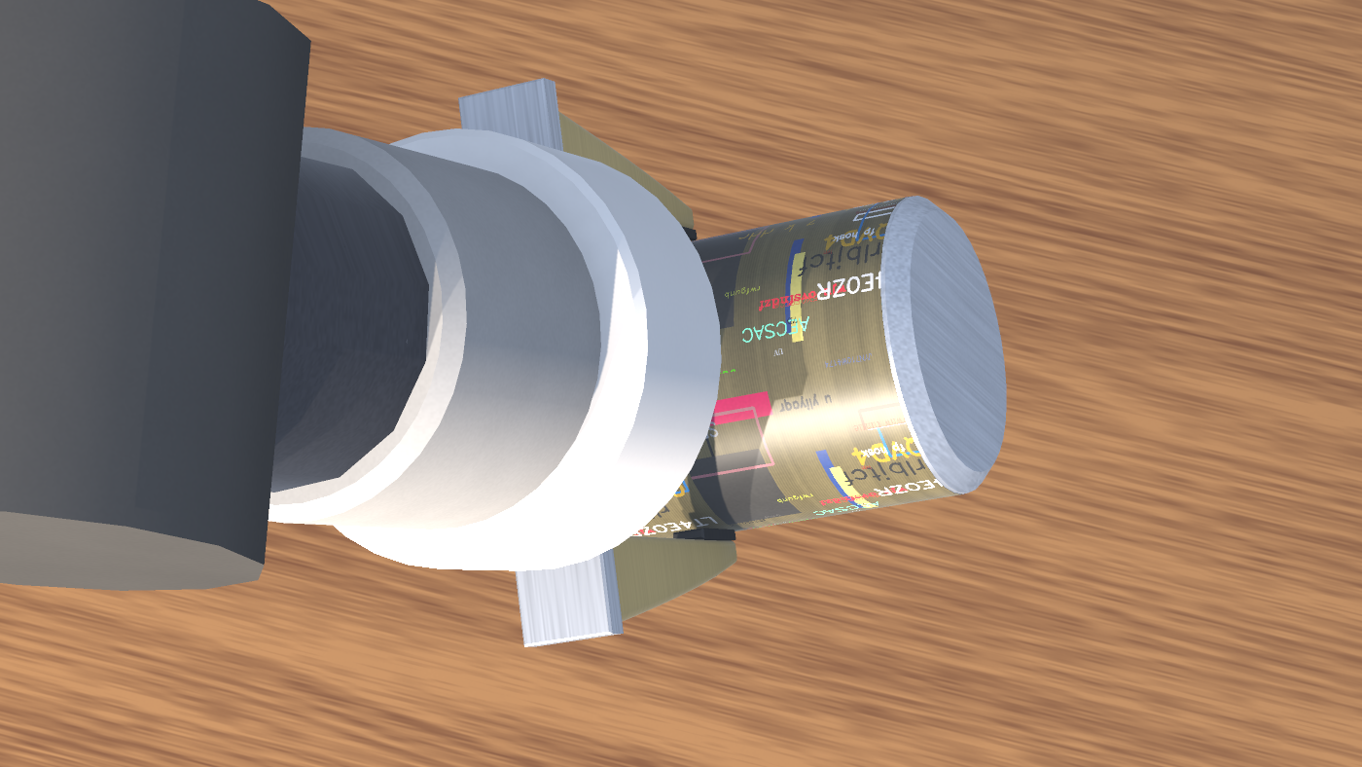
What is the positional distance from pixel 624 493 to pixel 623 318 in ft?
0.115

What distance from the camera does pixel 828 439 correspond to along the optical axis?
67.0 centimetres

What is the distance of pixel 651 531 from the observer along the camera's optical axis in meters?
0.703

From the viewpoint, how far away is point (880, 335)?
0.660m

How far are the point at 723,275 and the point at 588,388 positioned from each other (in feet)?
0.353

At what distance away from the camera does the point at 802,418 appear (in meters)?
0.669

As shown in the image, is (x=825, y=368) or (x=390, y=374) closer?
(x=390, y=374)

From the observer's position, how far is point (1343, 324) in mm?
883

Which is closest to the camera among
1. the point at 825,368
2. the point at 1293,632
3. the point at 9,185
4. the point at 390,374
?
the point at 9,185

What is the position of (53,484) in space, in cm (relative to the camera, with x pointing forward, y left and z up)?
(44.2, 8.8, -1.4)

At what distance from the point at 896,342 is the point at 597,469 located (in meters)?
0.099

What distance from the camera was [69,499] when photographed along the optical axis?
0.443 m

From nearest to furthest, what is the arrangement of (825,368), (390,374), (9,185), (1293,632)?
(9,185), (390,374), (825,368), (1293,632)

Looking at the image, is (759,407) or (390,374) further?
(759,407)

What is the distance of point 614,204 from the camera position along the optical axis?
0.594 m

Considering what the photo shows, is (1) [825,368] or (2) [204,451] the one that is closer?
(2) [204,451]

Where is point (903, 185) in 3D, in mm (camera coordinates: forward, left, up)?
(895, -63, 56)

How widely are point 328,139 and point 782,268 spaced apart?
0.154 m

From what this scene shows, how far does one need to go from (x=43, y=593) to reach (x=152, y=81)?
0.444m

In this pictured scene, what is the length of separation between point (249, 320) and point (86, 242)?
0.030 meters

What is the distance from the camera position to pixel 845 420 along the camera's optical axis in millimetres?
666

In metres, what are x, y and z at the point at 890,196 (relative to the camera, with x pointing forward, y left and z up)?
(0.895, -0.060, 0.053)

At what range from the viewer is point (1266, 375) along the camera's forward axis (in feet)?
2.888
